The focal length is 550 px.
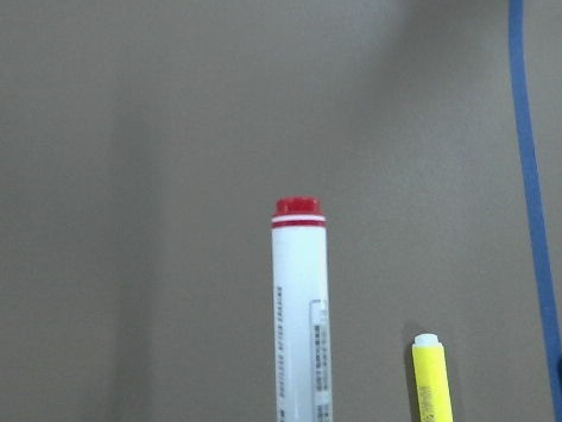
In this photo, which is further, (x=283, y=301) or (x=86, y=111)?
(x=86, y=111)

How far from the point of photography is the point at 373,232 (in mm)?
307

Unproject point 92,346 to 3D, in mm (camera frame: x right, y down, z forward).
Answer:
(-91, 65, 267)

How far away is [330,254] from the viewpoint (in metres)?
0.299

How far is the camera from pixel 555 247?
32.3 centimetres

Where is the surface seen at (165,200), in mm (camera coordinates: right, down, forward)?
(-61, -6, 291)

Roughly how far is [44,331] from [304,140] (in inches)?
6.61

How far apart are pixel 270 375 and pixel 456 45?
231 millimetres

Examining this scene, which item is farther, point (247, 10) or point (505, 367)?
point (247, 10)

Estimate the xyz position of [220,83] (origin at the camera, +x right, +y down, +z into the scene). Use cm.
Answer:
(-3.5, -7.3, 31.4)

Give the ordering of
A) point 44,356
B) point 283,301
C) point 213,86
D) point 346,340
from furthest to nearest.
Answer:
point 213,86 → point 346,340 → point 44,356 → point 283,301

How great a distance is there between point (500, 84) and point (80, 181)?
0.258 meters

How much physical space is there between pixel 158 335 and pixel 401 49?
221mm

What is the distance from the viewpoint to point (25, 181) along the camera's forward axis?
0.281m

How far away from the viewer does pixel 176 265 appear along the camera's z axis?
28.4cm

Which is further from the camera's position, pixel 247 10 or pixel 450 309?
pixel 247 10

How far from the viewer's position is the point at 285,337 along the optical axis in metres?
0.152

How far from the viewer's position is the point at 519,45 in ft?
1.167

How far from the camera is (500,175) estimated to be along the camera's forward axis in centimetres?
33.0

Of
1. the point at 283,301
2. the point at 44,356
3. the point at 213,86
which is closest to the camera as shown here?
the point at 283,301

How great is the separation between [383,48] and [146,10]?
0.145 metres

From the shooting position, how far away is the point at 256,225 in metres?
0.296

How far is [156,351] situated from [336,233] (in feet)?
0.368
